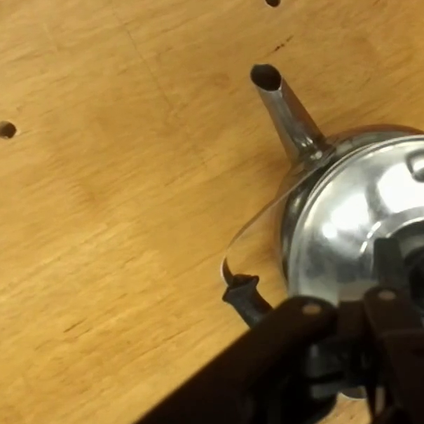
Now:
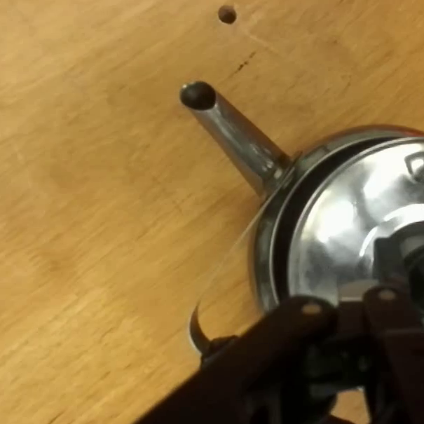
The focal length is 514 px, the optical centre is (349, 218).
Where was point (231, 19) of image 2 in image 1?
[275, 2]
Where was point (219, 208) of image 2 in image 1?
[239, 170]
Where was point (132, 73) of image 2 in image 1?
[180, 37]
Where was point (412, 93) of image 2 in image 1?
[421, 97]
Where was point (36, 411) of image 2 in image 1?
[61, 316]
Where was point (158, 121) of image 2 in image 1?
[198, 85]
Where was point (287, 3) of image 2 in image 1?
out of view
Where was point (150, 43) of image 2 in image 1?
[200, 12]
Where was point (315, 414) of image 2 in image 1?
on the gripper
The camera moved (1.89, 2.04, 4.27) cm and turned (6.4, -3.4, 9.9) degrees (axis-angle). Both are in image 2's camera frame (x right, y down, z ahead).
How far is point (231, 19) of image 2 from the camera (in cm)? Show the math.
Match in image 1: (275, 2)
Lens distortion: small
With the camera's turn undone = (275, 2) rotated by (-6.4, 3.4, -9.9) degrees = (278, 80)
Disparity in y = 80 − 19 = 61 px
Pixels from centre = 80 − 218 = -138 px
Depth = (focal length × move down − pixels from centre × move ahead) / disparity = (514 × 2.04 − (-138) × 4.27) / 61 = (1048.56 − (-589.26)) / 61 = 1637.82 / 61 = 26.8 cm
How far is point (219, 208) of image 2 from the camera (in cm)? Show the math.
Match in image 1: (239, 170)
Lens distortion: small
With the camera's turn undone = (239, 170) rotated by (-6.4, 3.4, -9.9) degrees = (269, 244)
Disparity in x = 269 − 219 = 50 px
Pixels from centre = 269 − 349 = -80 px
Depth = (focal length × move right − pixels from centre × move ahead) / disparity = (514 × 1.89 − (-80) × 4.27) / 50 = (971.46 − (-341.6)) / 50 = 1313.06 / 50 = 26.3 cm
